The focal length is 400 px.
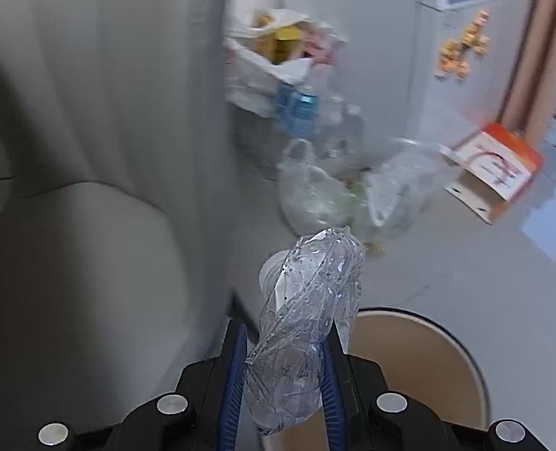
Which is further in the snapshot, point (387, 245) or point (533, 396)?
point (387, 245)

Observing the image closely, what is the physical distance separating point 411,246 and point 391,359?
0.513m

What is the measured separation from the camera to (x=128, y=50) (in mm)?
353

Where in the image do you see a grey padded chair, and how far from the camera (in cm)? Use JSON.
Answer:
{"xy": [100, 78], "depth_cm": 41.9}

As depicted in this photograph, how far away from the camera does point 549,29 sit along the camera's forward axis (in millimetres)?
768

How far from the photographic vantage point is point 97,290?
44.1 cm

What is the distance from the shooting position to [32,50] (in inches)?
16.31

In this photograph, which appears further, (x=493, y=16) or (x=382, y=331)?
(x=493, y=16)

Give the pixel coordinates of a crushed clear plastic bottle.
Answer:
(305, 327)

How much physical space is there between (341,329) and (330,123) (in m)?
0.858

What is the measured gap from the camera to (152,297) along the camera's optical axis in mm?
432

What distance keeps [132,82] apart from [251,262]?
2.046 feet

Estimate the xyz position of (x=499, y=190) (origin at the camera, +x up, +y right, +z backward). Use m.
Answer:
(0.091, 0.570, -0.901)

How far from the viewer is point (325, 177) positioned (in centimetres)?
83.2

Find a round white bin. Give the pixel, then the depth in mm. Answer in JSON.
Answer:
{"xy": [462, 379], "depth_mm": 386}

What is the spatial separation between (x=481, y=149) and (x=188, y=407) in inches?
44.03

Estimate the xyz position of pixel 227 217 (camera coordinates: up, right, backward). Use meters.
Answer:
(0.007, -0.044, -0.343)

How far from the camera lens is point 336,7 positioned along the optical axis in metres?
0.846

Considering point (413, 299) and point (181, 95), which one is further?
point (413, 299)

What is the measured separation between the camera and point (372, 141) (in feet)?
3.207
